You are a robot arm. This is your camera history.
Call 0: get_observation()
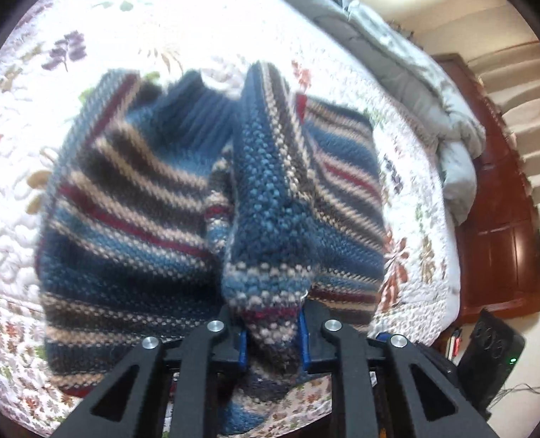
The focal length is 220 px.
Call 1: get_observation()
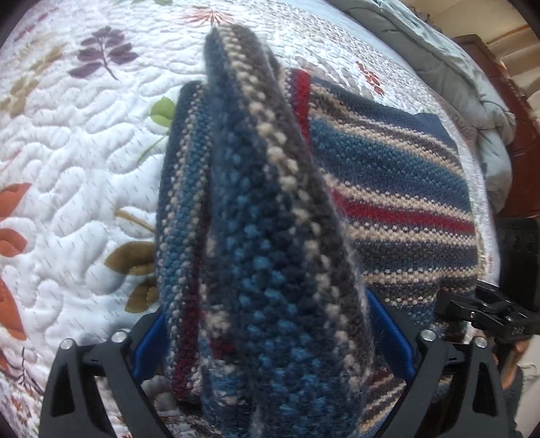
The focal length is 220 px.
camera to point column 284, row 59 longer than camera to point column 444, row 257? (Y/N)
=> Y
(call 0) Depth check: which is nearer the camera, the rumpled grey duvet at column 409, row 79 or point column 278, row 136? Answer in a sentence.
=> Point column 278, row 136 is in front.
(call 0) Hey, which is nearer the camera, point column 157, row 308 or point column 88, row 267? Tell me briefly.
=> Point column 88, row 267, by the look of it.
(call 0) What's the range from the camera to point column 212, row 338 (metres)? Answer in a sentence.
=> It's roughly 0.068 m from the lens.
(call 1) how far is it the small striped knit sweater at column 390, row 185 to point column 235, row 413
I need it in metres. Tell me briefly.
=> 0.138 m
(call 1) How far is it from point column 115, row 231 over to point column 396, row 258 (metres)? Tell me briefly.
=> Straight line: 0.151 m.
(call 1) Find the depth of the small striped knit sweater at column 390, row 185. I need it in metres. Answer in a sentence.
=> I'd say 0.114 m.
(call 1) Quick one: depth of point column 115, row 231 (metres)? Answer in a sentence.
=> I'd estimate 0.091 m.
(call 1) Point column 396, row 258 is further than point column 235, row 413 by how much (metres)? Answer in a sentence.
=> Point column 396, row 258 sits 0.048 m further back.
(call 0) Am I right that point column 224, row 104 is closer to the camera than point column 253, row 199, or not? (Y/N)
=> N
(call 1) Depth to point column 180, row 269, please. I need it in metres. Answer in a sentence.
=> That's 0.084 m.
